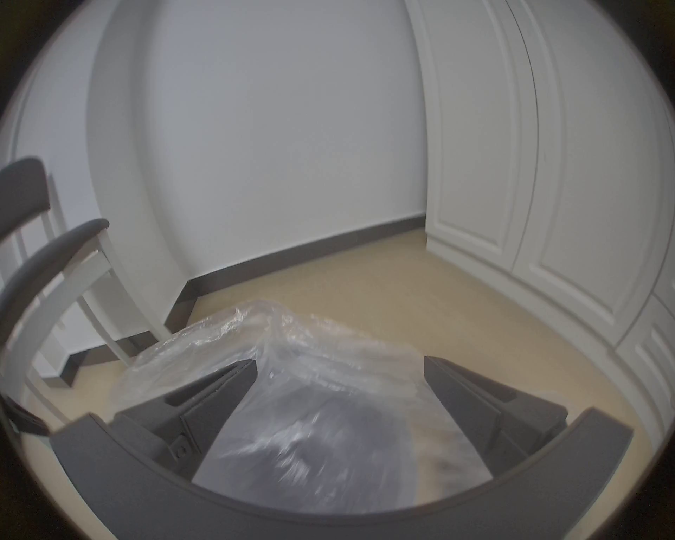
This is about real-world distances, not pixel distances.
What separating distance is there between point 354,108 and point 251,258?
2.504 ft

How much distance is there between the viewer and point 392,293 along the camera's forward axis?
579 millimetres

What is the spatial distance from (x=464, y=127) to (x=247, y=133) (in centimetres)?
72.1

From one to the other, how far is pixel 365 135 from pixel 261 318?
81.8 centimetres

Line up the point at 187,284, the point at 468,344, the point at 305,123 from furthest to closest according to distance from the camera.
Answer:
1. the point at 187,284
2. the point at 305,123
3. the point at 468,344

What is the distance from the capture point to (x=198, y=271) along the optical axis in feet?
2.16

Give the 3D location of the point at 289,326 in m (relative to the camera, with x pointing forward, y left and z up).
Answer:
(0.505, 0.140, -0.161)

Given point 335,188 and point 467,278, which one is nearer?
point 467,278

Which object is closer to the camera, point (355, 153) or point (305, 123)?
point (305, 123)

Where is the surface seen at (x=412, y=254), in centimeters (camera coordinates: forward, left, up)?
(77.8, -34.1, 7.8)

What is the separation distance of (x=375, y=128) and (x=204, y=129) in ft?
2.20

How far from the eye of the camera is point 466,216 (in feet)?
1.73

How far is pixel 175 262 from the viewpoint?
58.3cm

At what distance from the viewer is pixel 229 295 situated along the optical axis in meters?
0.69

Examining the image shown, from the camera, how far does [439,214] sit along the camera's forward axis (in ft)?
2.11

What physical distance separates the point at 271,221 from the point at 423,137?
2.759 ft

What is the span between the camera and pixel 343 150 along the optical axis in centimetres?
65.4

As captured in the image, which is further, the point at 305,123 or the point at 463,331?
the point at 305,123

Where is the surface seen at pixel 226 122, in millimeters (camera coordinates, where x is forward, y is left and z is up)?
(456, 385, 519)

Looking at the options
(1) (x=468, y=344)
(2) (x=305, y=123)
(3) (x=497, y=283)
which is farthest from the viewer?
(2) (x=305, y=123)

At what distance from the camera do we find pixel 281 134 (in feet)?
1.80

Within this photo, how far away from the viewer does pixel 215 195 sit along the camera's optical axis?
562 mm

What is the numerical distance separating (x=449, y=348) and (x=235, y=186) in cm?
84.1
